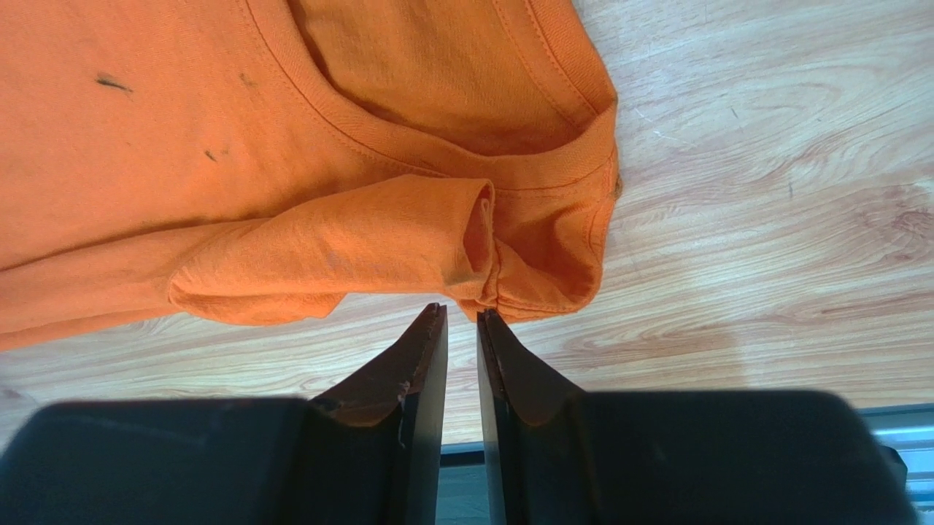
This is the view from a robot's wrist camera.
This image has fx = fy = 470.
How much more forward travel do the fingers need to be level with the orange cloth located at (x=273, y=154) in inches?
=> 3.3in
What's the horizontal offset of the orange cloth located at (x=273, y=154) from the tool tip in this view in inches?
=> Left by 3.2in
